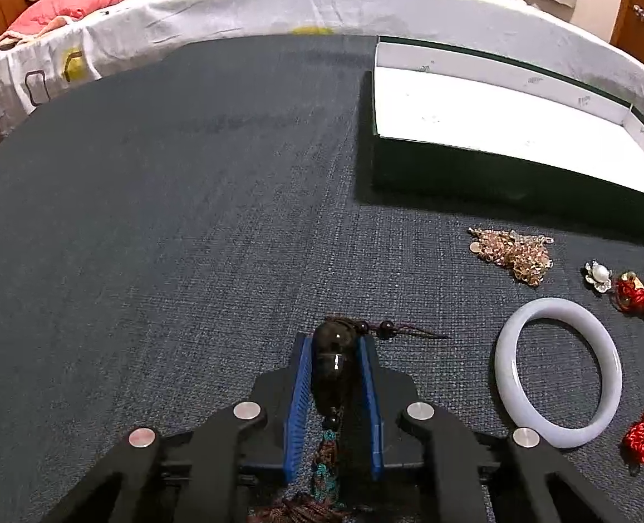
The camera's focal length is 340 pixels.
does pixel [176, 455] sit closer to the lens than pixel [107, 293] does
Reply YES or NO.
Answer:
YES
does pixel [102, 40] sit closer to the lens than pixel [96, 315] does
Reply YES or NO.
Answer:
NO
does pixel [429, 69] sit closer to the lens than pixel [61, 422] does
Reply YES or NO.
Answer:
NO
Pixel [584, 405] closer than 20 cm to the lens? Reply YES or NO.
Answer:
YES
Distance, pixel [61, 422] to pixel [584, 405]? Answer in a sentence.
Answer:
Measured point to point, pixel [61, 422] and pixel [584, 405] are 22.5 cm apart.
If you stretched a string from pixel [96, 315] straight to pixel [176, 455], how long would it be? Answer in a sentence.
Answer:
As the crow flies, pixel [96, 315] to pixel [176, 455] is 10.5 cm.
